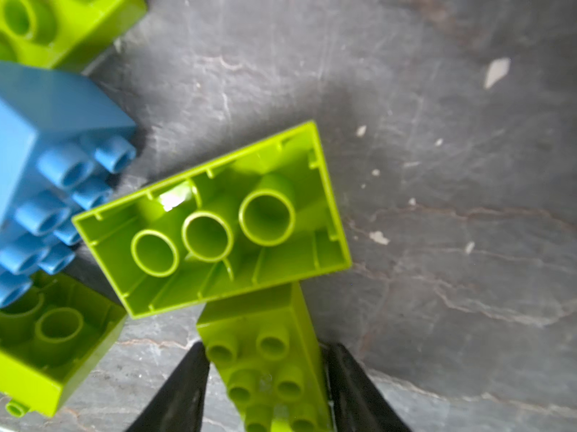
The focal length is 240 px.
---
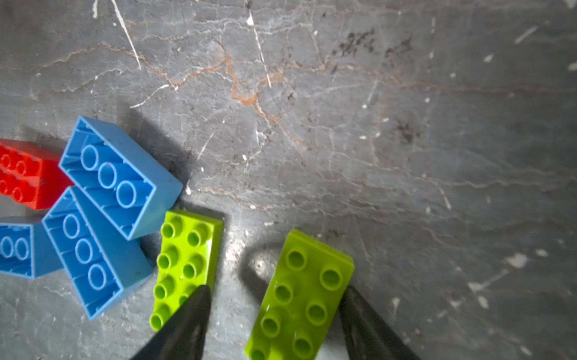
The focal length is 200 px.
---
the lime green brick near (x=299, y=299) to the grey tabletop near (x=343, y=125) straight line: 0.08 m
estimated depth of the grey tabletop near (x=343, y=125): 0.10 m
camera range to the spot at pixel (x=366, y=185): 0.09 m
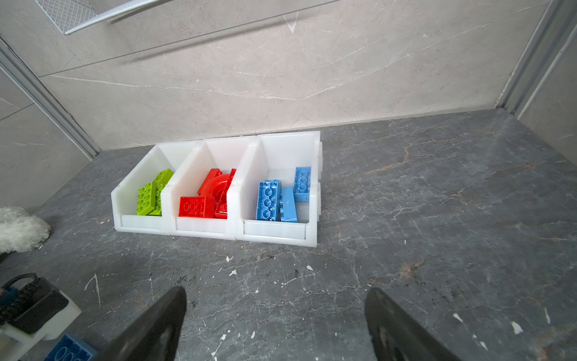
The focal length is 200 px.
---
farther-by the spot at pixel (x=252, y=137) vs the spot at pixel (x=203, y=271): 0.08 m
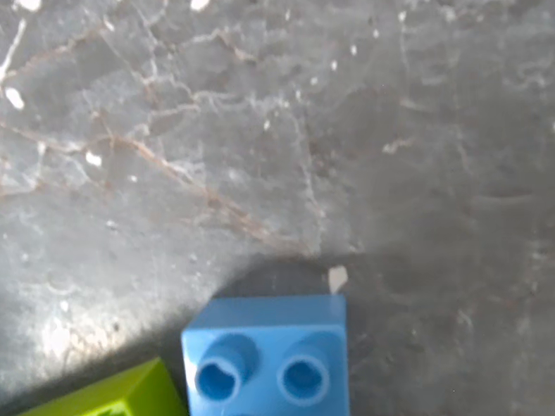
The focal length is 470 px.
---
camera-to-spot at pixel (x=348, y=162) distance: 0.10 m
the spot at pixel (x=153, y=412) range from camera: 0.10 m
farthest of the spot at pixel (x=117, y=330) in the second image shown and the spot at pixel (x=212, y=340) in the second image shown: the spot at pixel (x=117, y=330) in the second image shown
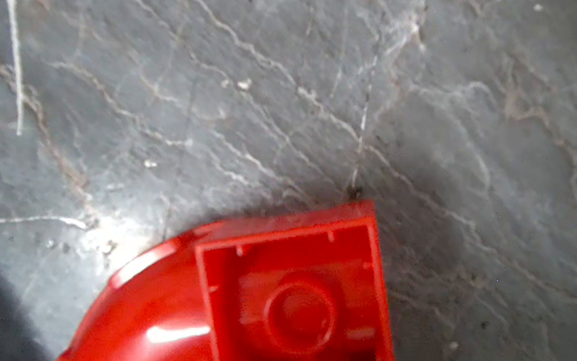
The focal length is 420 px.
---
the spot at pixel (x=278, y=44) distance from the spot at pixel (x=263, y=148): 0.02 m
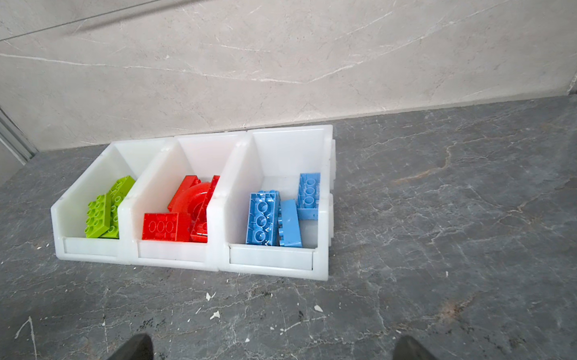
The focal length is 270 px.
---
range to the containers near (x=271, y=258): 0.28 m
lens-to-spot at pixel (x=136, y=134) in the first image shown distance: 0.07 m
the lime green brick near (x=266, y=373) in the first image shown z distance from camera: 0.07 m
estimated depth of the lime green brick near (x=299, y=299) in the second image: 0.09 m
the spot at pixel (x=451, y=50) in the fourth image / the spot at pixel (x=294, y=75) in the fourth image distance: 0.03 m
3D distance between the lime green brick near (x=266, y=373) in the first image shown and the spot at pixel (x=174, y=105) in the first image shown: 0.08 m
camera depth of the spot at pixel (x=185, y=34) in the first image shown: 0.06 m
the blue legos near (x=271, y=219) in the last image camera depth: 0.33 m
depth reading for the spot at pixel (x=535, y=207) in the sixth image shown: 0.32 m
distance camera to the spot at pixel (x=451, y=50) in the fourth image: 0.09 m
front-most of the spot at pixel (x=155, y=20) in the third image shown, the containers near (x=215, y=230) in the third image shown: the containers near (x=215, y=230) in the third image shown
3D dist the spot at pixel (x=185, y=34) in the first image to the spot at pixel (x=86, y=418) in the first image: 0.19 m
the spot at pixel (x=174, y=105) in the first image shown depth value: 0.07 m
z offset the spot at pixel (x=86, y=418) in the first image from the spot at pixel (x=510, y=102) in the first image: 0.06 m
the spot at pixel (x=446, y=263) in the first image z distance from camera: 0.08 m
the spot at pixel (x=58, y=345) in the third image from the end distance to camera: 0.12 m
